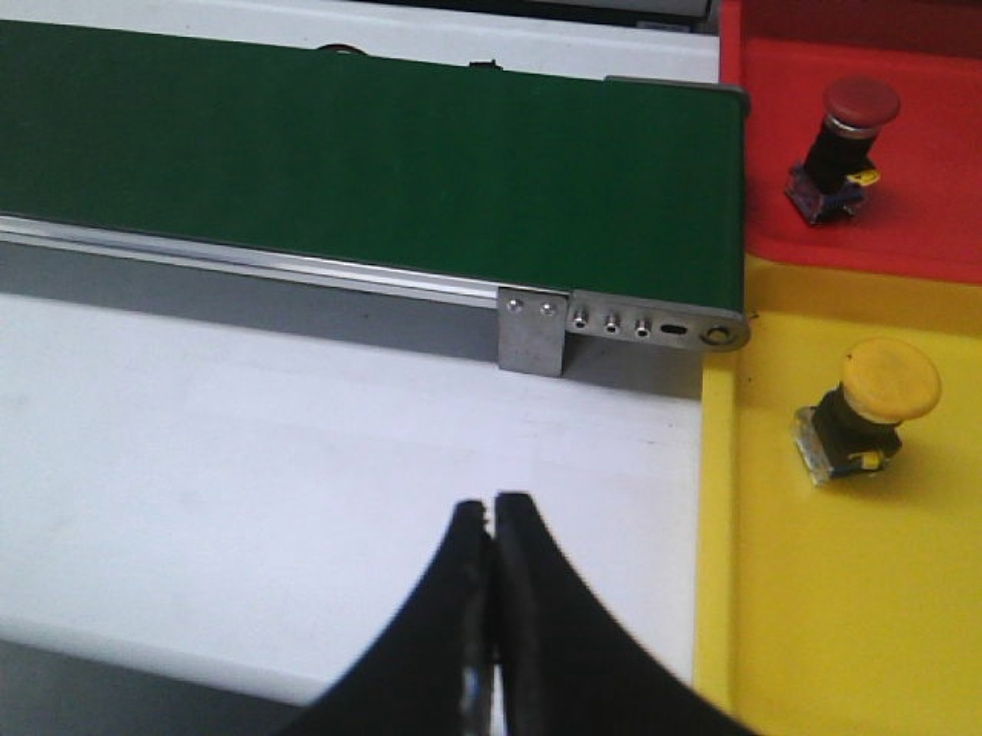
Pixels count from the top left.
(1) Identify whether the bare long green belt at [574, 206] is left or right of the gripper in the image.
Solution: right
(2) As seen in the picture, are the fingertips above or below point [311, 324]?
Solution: Below
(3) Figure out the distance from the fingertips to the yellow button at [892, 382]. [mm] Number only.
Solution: 247
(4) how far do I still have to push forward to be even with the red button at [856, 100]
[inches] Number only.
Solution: 12.6
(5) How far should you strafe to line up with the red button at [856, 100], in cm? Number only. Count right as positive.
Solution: 18.7
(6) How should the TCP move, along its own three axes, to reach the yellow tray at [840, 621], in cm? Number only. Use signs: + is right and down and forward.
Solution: [14.7, 15.2, 16.8]
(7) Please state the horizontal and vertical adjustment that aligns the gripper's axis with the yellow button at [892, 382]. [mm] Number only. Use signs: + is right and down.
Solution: [158, 48]
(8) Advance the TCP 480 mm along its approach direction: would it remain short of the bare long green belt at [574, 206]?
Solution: Nope
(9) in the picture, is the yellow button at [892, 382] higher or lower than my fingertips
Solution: Higher
